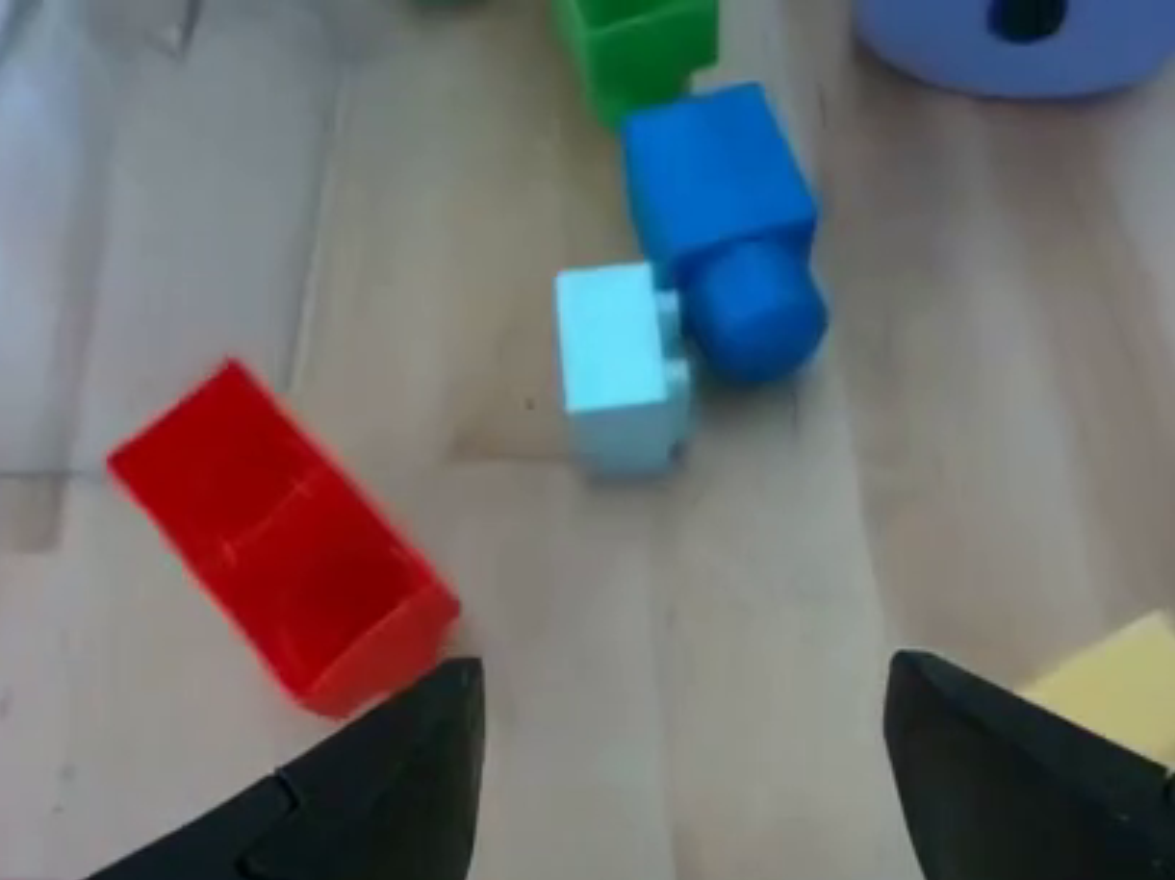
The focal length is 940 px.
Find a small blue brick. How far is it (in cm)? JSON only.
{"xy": [723, 203], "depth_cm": 18.9}
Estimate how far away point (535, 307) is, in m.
0.220
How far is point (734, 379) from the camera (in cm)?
19.9
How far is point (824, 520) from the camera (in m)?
0.195
